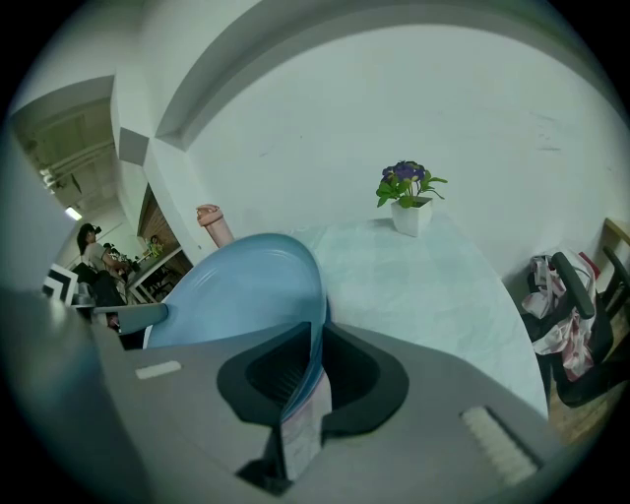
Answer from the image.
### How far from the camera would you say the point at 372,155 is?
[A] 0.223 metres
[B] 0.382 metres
B

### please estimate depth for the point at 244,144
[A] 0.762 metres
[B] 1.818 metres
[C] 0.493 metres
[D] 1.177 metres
C

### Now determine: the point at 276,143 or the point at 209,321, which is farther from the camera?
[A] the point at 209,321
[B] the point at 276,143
B

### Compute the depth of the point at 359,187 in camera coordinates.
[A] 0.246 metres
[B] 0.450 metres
B

